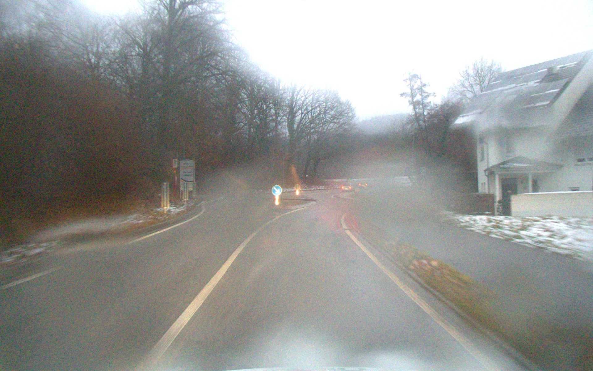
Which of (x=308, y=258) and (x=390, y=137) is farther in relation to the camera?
(x=390, y=137)

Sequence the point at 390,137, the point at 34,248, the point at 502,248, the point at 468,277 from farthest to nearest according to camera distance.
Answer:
the point at 390,137 > the point at 502,248 > the point at 34,248 > the point at 468,277

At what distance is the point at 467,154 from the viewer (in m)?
60.0

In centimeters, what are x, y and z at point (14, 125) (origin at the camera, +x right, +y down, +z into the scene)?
(-694, -132, 1206)

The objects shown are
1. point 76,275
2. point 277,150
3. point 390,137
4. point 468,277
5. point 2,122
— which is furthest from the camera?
point 390,137

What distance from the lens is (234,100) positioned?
1321 inches

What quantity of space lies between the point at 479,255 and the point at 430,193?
3136 cm

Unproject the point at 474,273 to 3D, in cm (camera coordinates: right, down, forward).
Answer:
(255, 127, 733)

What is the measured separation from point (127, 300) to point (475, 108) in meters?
37.0

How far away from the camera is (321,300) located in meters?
6.82

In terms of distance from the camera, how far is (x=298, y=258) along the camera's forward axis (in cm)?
1040

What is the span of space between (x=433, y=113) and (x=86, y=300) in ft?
183

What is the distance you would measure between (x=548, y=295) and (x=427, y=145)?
54611 millimetres

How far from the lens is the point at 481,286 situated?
6.76 metres

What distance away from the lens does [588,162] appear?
106 feet

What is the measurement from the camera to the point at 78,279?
7877 mm

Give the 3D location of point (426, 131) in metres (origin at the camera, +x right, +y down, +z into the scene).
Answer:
(14.71, -5.69, 58.43)

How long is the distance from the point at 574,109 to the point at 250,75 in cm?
2311

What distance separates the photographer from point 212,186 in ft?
185

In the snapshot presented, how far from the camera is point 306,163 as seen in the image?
3020 cm

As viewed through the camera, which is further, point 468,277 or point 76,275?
point 76,275

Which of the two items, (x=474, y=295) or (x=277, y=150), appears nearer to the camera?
(x=474, y=295)

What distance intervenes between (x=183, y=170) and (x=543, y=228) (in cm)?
2961
